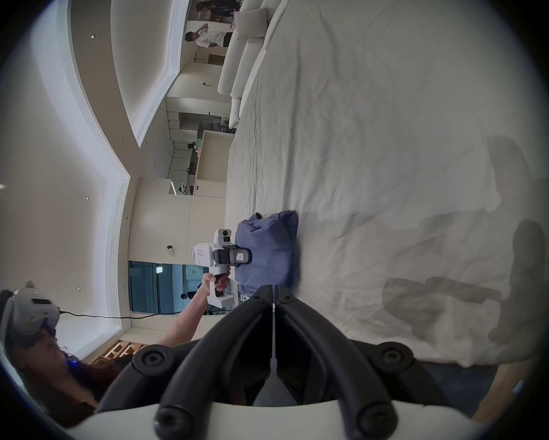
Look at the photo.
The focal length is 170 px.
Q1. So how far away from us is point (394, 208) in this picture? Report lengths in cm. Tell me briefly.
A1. Point (394, 208) appears at a camera distance of 13.2 cm.

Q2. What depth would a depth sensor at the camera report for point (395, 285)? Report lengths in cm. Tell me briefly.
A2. Point (395, 285) lies at roughly 12.6 cm from the camera.

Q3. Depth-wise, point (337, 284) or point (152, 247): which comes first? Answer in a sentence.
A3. From the camera's viewpoint, the closer of point (337, 284) and point (152, 247) is point (337, 284).

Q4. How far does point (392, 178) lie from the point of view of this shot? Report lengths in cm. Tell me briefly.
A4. The camera depth at point (392, 178) is 13.2 cm.

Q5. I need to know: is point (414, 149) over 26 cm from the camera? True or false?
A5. false

